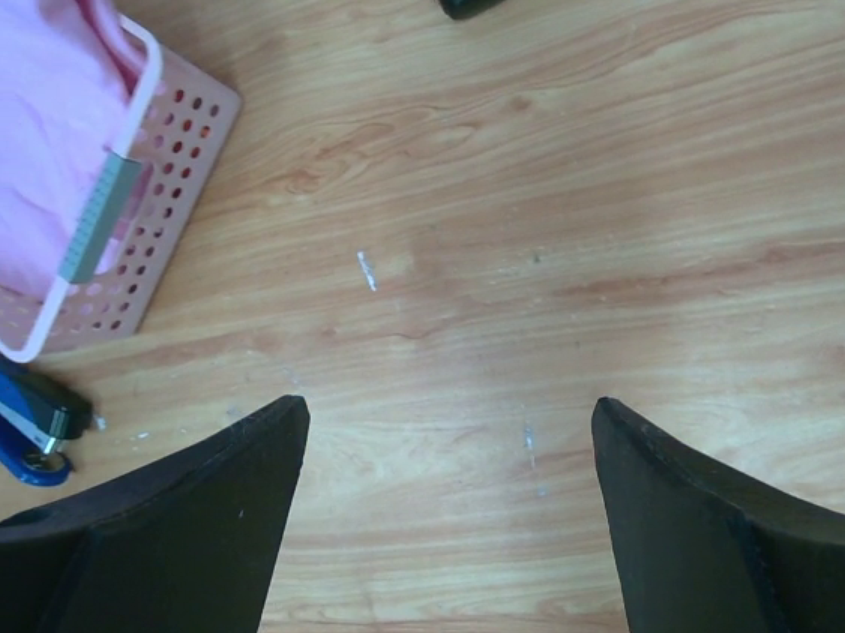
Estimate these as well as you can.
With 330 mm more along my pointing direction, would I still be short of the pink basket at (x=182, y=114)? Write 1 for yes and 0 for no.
0
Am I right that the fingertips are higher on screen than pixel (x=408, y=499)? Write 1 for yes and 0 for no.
1.
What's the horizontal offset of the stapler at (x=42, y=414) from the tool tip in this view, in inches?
Left by 12.1 in.
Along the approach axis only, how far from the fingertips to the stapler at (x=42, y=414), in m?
0.147 m.
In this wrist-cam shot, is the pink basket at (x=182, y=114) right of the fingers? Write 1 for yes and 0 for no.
0
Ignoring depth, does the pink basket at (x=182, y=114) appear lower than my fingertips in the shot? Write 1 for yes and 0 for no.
0.
